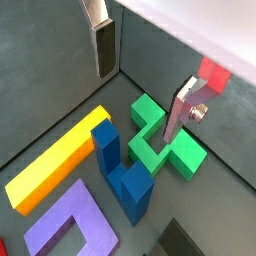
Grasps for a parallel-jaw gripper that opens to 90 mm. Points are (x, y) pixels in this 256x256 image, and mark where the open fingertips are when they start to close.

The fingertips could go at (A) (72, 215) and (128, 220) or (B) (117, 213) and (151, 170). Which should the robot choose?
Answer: B

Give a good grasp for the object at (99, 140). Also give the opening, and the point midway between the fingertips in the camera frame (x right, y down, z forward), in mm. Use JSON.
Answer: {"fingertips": [[93, 173], [128, 139]], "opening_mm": 68, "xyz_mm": [-20, 30, 241]}

